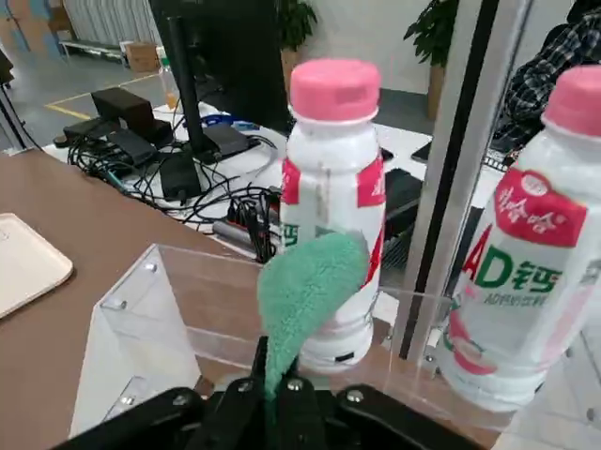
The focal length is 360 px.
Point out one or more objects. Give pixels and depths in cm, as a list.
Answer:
- cloth [305,282]: 14.6 cm

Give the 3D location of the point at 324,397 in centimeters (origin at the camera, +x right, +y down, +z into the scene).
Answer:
(0.7, 5.2, 11.0)

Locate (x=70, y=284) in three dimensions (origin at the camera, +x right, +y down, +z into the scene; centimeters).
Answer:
(-37.5, 9.4, 58.5)

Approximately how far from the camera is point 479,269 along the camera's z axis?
189 mm

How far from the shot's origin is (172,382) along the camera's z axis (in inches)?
15.31

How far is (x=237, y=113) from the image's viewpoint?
3.015 feet

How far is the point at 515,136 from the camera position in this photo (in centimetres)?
99.5

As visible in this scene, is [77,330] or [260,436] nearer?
[260,436]

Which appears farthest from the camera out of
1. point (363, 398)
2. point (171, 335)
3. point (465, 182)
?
point (465, 182)

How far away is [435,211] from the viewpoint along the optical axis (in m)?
0.322

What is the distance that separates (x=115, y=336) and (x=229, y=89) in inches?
28.54

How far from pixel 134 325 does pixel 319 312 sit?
196 mm

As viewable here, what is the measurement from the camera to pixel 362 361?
0.266 metres

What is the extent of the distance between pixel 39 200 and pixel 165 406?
87.7 centimetres

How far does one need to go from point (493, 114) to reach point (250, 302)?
252 mm

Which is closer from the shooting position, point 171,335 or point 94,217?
point 171,335

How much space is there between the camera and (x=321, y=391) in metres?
0.114

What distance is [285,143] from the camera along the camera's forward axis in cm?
100.6
